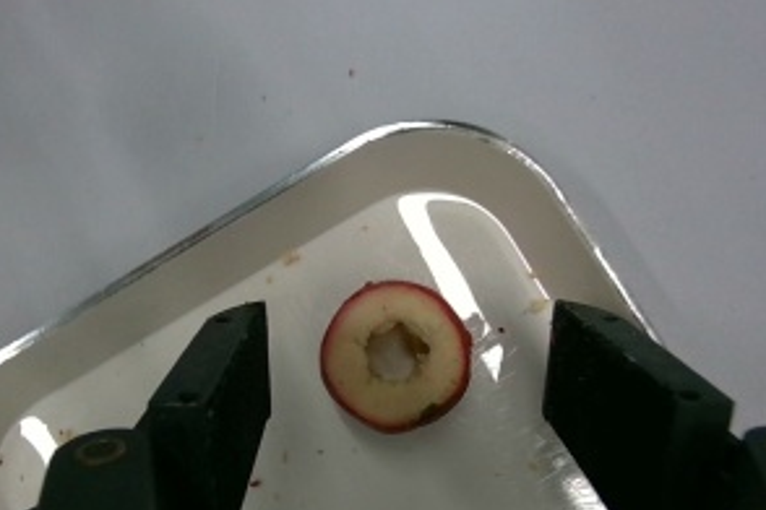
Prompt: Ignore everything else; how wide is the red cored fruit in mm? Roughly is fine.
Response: I'd say 28 mm.

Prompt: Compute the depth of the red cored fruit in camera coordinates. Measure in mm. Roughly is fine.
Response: Approximately 109 mm.

